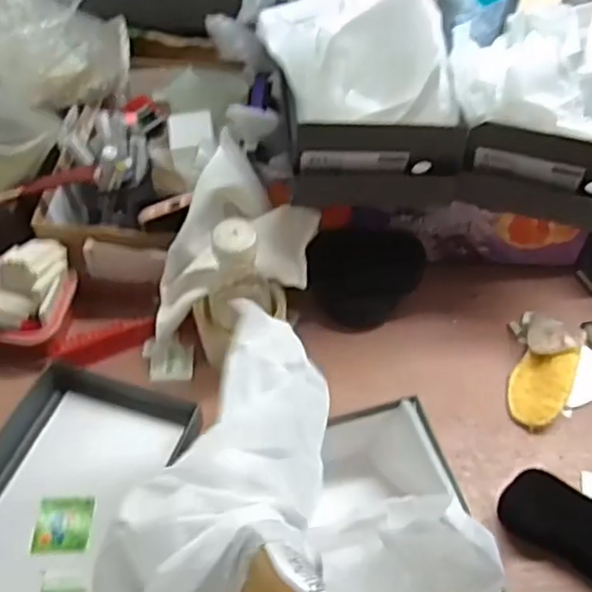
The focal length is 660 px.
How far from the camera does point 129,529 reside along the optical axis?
1.390ft

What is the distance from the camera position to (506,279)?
0.779 m

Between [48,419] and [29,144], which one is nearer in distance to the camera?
[48,419]

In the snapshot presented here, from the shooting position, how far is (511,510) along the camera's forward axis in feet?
1.935

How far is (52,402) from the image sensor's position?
67.6 centimetres

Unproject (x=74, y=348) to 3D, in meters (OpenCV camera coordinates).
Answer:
(-0.232, 0.057, 0.719)

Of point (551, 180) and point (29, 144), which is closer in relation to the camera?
point (551, 180)

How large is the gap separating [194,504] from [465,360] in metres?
0.376

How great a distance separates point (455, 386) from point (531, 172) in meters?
0.230

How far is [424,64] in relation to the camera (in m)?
0.509

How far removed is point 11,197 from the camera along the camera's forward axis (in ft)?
2.287

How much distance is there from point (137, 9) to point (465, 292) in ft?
2.369

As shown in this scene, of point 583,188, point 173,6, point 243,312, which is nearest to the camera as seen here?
point 243,312

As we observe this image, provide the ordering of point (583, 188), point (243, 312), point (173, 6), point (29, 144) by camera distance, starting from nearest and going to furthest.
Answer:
point (243, 312), point (583, 188), point (29, 144), point (173, 6)

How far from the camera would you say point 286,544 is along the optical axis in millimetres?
362

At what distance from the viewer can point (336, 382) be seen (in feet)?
2.266

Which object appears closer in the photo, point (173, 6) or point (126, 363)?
point (126, 363)

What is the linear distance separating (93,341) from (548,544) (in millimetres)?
502

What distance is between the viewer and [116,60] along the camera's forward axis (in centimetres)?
83.6

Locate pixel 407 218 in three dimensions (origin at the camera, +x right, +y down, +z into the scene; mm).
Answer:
(125, -84, 728)

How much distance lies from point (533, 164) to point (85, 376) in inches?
18.80

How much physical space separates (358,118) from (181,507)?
13.83 inches

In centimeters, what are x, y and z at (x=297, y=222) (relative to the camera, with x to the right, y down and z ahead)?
(0.3, -7.3, 67.1)
